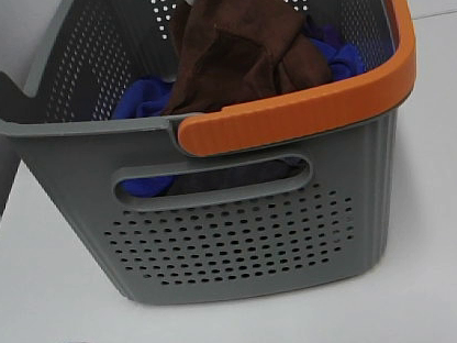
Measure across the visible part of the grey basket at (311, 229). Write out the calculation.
Physical size ~ 29.2 cm
Edges: (26, 82), (376, 261)
Size in pixels = sqrt((376 - 26)**2 + (261 - 82)**2) = 393 px
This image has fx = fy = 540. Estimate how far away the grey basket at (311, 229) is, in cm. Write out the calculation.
Distance from the camera = focal length * physical size / size in pixels = 540 * 29.2 / 393 = 40.1 cm
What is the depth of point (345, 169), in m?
0.343
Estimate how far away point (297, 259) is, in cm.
40.4
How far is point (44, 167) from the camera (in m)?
0.319
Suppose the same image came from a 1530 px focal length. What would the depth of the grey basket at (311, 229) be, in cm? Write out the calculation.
Distance from the camera = focal length * physical size / size in pixels = 1530 * 29.2 / 393 = 113.7 cm
